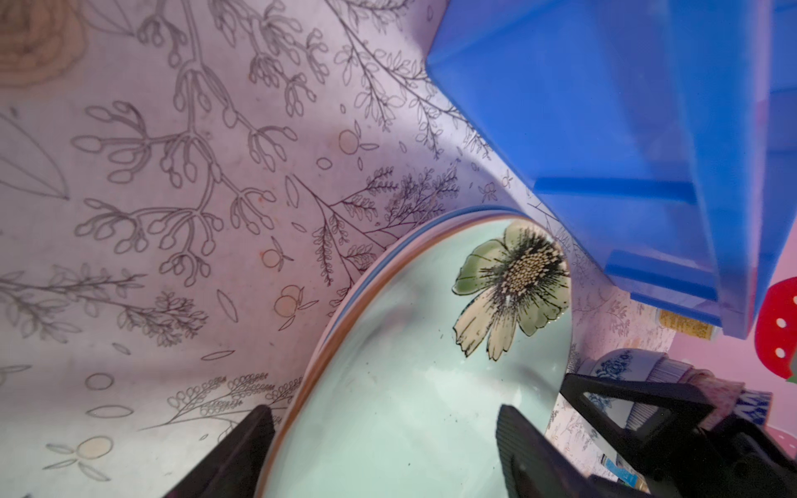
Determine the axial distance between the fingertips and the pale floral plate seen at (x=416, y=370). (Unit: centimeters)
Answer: 3.9 cm
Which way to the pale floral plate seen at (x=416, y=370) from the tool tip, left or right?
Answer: right
